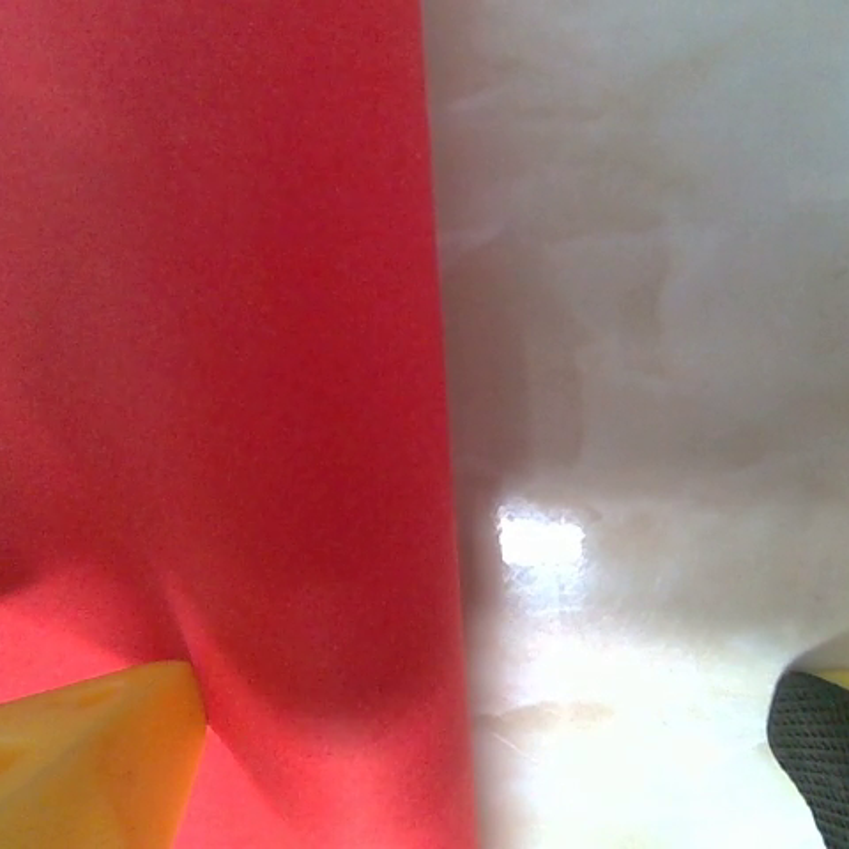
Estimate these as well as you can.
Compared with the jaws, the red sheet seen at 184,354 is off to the left.
